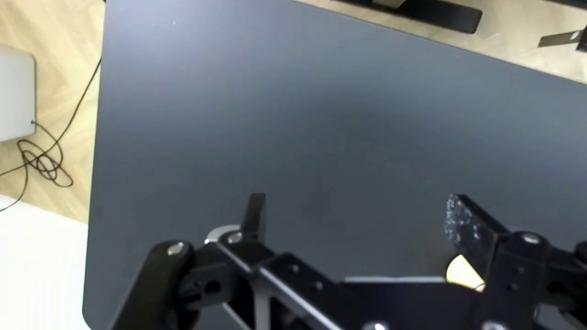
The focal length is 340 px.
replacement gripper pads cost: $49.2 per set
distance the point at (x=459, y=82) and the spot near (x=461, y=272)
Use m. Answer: 0.272 meters.
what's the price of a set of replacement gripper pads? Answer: $49.2 per set
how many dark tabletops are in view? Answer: just one
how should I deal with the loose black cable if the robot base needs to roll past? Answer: Coil it up and move it out of the way first so the wheels don't snag it.
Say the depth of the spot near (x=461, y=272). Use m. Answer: 0.491 meters.
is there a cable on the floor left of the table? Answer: Yes, a thin black cable is lying on the floor there.
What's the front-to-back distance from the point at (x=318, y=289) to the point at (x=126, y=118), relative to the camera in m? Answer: 0.442 meters.
